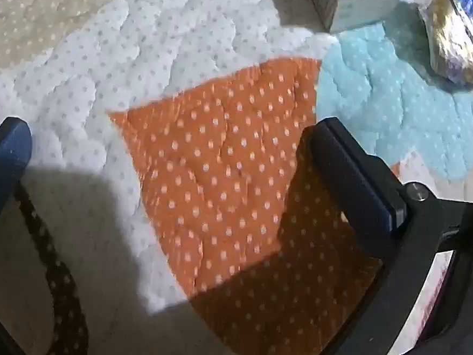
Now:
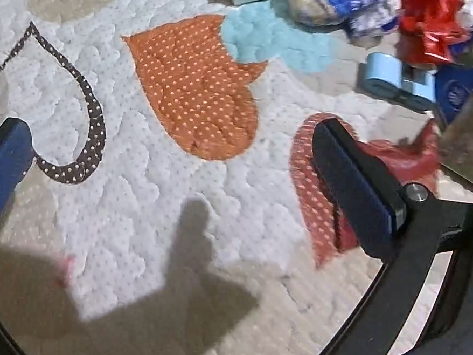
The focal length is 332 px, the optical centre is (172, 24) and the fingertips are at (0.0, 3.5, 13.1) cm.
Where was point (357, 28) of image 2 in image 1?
out of view
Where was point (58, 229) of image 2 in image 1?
out of view
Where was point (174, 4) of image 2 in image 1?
[216, 26]
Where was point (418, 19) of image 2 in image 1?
out of view
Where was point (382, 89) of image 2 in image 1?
out of view
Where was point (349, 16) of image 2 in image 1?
out of view
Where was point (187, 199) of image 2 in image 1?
out of view
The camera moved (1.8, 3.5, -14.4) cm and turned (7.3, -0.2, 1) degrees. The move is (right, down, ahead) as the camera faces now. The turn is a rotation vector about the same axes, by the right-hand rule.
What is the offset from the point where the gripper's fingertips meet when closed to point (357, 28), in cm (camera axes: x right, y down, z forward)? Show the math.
In image 1: out of view, so can't triangulate
Estimated depth ≈ 23.4 cm
Right of the camera ≈ 14.7 cm
Down from the camera ≈ 0.3 cm
Offset = (right, down, depth) − fingertips = (14.7, 0.3, 23.4) − (0.0, 3.5, 13.1) = (14.7, -3.2, 10.3) cm
Between the fingers? no
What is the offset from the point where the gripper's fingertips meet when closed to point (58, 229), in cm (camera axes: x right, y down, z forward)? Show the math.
In image 1: out of view, so can't triangulate
Estimated depth ≈ 15.6 cm
Right of the camera ≈ -6.6 cm
Down from the camera ≈ 11.7 cm
Offset = (right, down, depth) − fingertips = (-6.6, 11.7, 15.6) − (0.0, 3.5, 13.1) = (-6.6, 8.2, 2.5) cm
Between the fingers? no
